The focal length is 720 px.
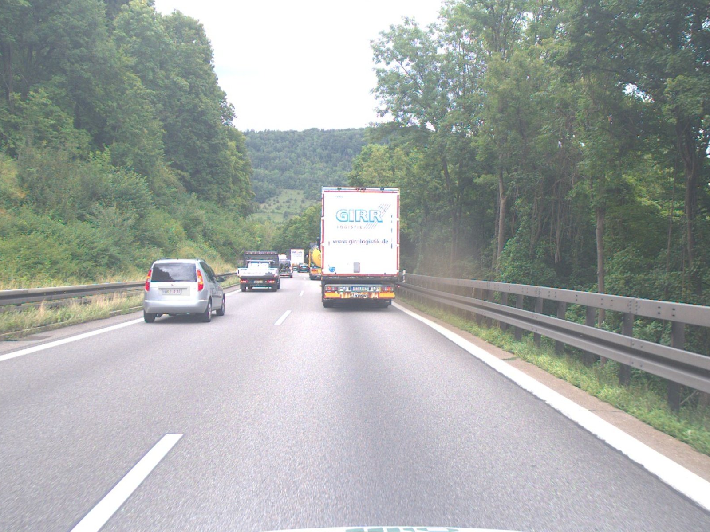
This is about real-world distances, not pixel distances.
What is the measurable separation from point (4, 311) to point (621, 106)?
16905mm

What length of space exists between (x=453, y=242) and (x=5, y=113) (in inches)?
1221

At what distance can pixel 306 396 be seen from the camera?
821 cm

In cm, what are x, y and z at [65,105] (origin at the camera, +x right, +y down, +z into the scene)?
(-2136, -1133, 5317)

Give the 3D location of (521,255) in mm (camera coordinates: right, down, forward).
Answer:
(6630, -402, 28500)

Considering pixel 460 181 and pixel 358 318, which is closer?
pixel 358 318

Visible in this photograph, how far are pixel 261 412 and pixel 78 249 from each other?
26.7m

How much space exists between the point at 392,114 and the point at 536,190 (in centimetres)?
1875

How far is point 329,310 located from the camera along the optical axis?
77.5 feet

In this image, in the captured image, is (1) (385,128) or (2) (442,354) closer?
(2) (442,354)

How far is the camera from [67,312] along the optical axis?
1775 cm

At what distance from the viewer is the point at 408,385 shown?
347 inches

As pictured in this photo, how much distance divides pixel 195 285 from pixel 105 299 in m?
5.19

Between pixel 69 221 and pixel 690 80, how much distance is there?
31.0 m

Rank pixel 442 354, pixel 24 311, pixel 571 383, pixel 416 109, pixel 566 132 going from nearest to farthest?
pixel 571 383 → pixel 442 354 → pixel 24 311 → pixel 566 132 → pixel 416 109

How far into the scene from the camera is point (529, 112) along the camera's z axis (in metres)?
30.6

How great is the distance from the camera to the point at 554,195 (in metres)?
27.8

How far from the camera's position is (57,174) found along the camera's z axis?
128ft

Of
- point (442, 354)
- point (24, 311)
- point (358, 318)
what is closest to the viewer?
point (442, 354)

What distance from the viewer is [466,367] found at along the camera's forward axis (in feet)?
34.2

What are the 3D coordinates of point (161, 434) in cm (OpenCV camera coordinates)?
(-170, 141, 634)

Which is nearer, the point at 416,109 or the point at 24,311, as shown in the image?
the point at 24,311

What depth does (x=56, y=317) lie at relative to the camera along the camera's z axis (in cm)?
1695
